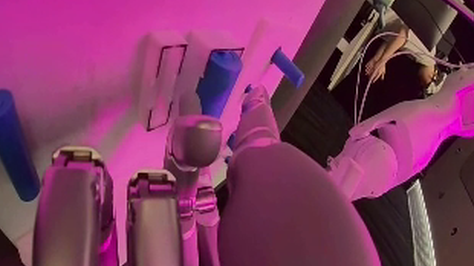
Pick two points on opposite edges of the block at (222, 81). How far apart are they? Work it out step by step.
True size ≈ 2.1 cm
Edges: (204, 74), (232, 86)
Apparent size = sqrt((232 - 204)^2 + (86 - 74)^2) = 30 px
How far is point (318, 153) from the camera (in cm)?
158.7
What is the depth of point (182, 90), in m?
0.137
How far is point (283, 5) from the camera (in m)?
0.185
